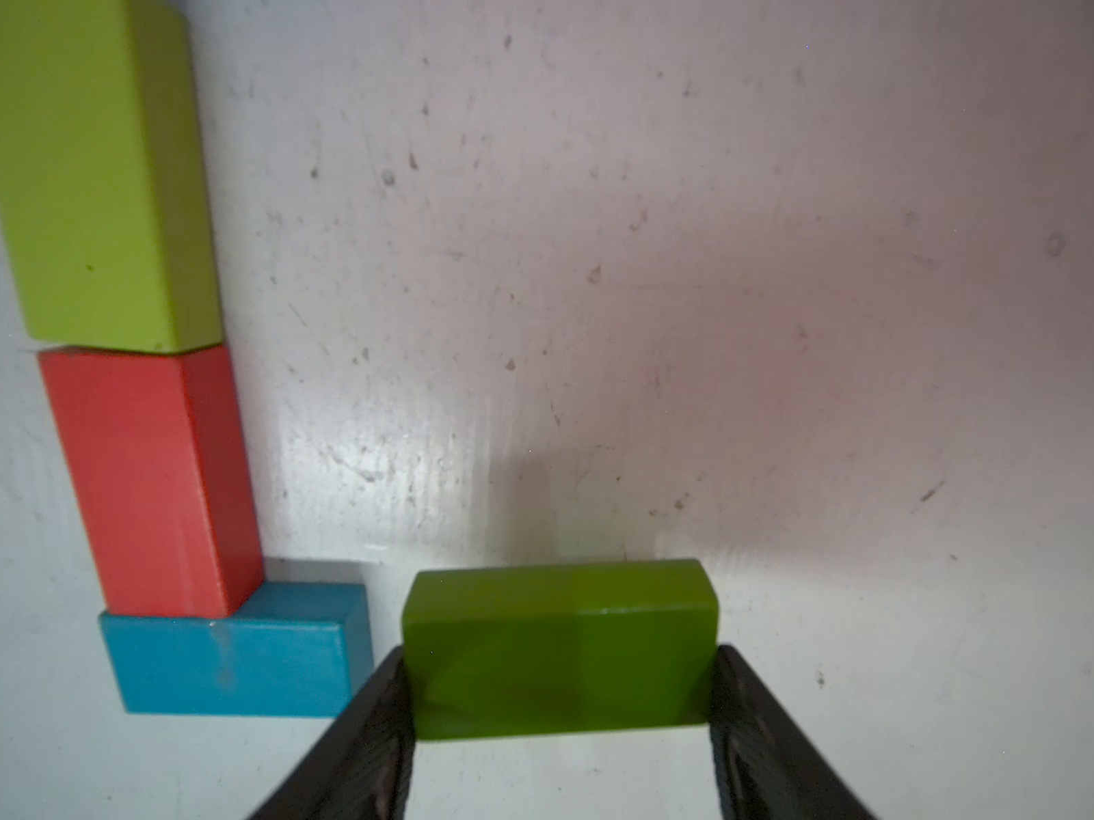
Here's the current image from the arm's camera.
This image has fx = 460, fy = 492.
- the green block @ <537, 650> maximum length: 6 cm
